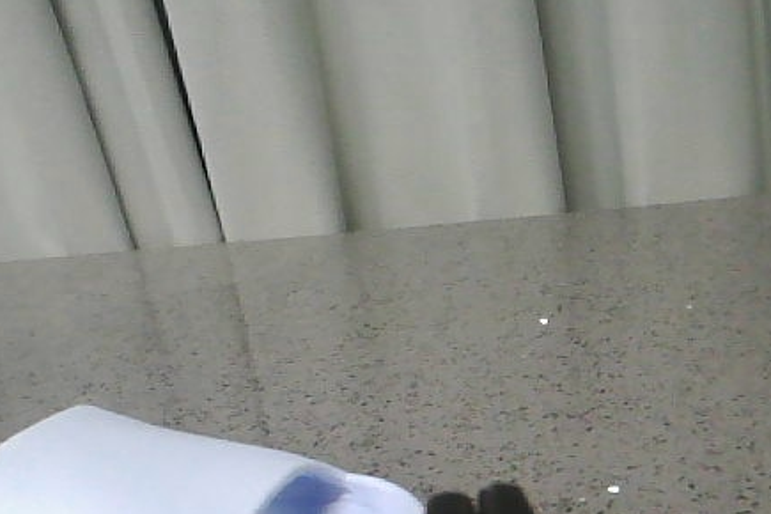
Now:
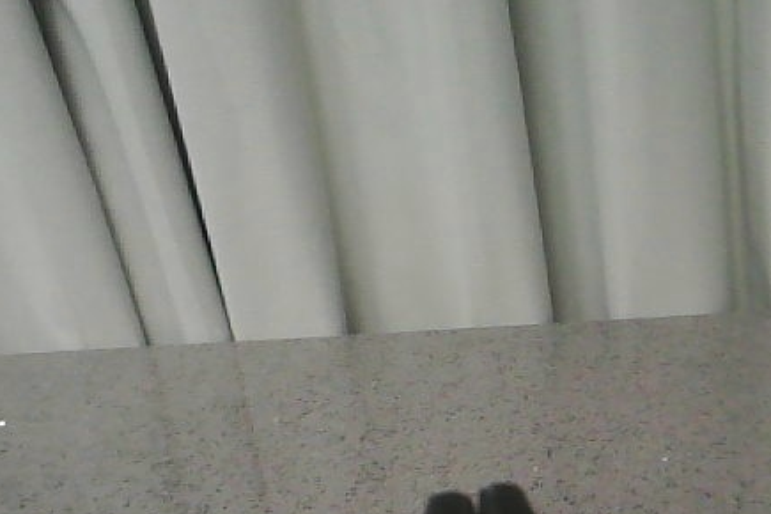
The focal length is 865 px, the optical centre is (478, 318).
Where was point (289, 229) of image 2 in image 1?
[282, 114]
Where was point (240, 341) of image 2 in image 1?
[231, 241]
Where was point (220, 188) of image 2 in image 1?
[207, 69]
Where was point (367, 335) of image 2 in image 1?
[366, 231]
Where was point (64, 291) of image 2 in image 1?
[47, 191]
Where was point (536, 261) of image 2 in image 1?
[547, 144]
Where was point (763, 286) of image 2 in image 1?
out of view
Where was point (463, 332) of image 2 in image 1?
[469, 225]
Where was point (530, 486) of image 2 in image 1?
[538, 336]
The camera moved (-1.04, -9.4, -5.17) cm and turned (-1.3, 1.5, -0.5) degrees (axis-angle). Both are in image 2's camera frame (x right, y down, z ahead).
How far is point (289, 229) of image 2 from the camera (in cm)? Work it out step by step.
Match in image 1: (282, 114)
Lens distortion: small
Without the rotation = (282, 114) rotated by (1.3, -1.5, 0.5) degrees = (259, 90)
Shift in y = 90 - 229 = -139 px
Pixels from centre = 90 - 318 = -228 px
Depth = (focal length × move down - pixels from centre × move ahead) / shift = (865 × (-9.4) - (-228) × (-5.17)) / (-139) = (-8131 - 1178.76) / (-139) = -9309.76 / (-139) = 67.0 cm
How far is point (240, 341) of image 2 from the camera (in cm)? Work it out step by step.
Match in image 1: (231, 241)
Lens distortion: small
Without the rotation = (231, 241) rotated by (1.3, -1.5, 0.5) degrees = (206, 218)
Shift in y = 218 - 341 = -123 px
Pixels from centre = 218 - 318 = -100 px
Depth = (focal length × move down - pixels from centre × move ahead) / shift = (865 × (-9.4) - (-100) × (-5.17)) / (-123) = (-8131 - 517) / (-123) = -8648 / (-123) = 70.3 cm
